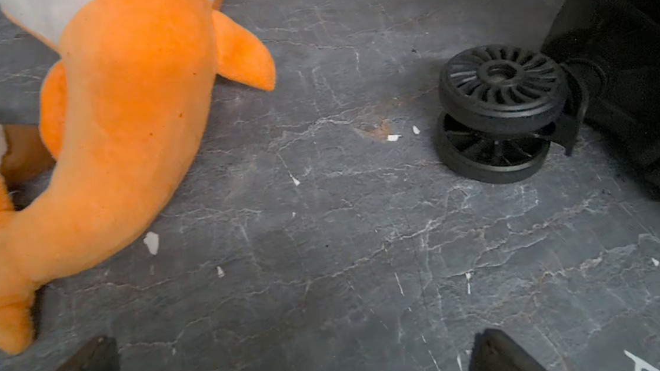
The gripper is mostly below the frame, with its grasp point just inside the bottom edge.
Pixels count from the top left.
1. the 3d offset from hand to the wheel at (503, 86) in hand frame
Tell me briefly.
Go 4 inches right, 1 inch up and 4 inches forward.
